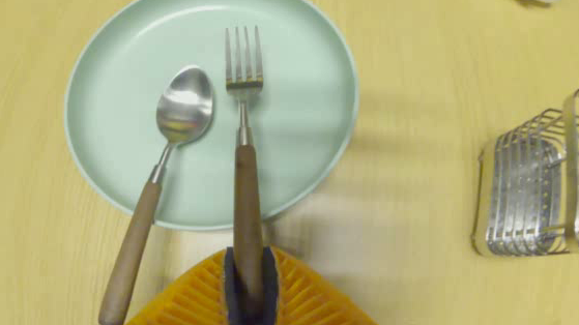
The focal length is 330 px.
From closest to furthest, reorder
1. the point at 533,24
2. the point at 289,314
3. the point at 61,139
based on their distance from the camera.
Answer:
1. the point at 289,314
2. the point at 61,139
3. the point at 533,24

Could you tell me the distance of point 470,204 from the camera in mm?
214

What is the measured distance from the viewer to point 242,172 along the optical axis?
0.562ft

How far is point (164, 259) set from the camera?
0.627ft

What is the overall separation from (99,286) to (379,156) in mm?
212

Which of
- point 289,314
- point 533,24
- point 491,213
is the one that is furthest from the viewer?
point 533,24

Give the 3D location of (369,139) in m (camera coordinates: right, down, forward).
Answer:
(0.054, -0.017, 0.223)

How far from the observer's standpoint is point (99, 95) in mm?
209

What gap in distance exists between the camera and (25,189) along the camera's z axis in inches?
7.57

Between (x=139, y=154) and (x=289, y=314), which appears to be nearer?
(x=289, y=314)

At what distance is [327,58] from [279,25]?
5.1 cm

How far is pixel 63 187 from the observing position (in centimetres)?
19.7

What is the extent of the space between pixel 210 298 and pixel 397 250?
13.8cm

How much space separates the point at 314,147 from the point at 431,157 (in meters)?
0.087

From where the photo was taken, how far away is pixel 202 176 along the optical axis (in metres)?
0.203

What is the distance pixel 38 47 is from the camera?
0.226m

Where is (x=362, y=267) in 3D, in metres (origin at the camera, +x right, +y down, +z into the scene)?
(0.046, 0.078, 0.199)

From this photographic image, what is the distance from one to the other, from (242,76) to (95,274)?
0.186m

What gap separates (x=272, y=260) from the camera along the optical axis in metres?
0.136

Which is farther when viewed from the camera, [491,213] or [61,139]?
[61,139]

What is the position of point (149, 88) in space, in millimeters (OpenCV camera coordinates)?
(-99, -58, 216)

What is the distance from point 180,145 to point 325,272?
5.13 inches

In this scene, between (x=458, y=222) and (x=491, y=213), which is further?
(x=458, y=222)
